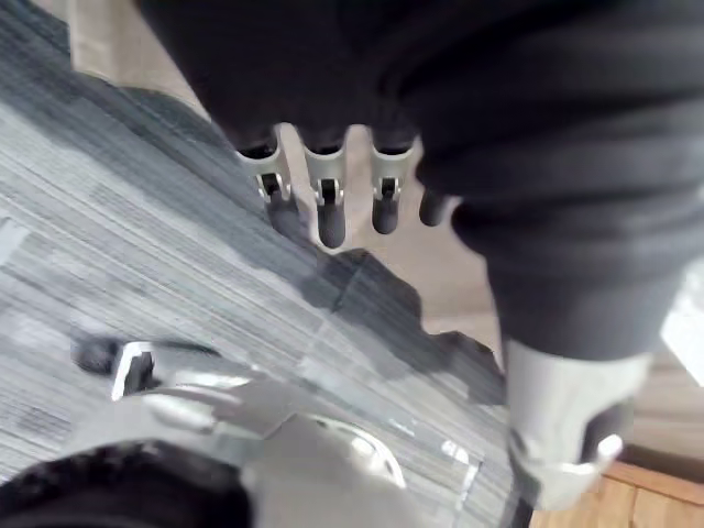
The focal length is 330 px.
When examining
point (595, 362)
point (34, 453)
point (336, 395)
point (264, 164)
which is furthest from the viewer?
point (336, 395)

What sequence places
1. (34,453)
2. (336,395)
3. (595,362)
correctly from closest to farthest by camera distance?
(595,362)
(34,453)
(336,395)

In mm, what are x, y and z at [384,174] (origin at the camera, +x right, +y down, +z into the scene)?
(10, -44, 147)

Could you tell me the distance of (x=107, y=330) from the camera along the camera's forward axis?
506 millimetres

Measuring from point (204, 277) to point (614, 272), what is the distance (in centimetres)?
61.1

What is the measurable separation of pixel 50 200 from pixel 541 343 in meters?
0.661

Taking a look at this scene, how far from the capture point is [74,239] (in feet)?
1.639

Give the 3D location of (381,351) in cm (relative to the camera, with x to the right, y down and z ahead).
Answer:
(4.4, 17.2, 74.0)

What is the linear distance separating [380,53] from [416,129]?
1.4 cm

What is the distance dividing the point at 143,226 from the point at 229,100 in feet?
1.858

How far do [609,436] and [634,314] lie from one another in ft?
0.089

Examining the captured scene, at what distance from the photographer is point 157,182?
22.08 inches

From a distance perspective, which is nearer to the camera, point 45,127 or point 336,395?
point 45,127

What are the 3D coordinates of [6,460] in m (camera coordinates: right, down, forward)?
(-0.473, 0.249, 0.436)

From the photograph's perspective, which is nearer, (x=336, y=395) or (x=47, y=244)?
(x=47, y=244)

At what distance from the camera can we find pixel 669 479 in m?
0.615

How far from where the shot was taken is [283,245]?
654 mm

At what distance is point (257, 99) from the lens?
7.7 centimetres

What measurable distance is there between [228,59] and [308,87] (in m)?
0.016

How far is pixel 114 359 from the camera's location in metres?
0.506

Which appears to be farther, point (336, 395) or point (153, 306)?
point (336, 395)

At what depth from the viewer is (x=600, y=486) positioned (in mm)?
697

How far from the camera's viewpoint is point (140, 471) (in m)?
0.205
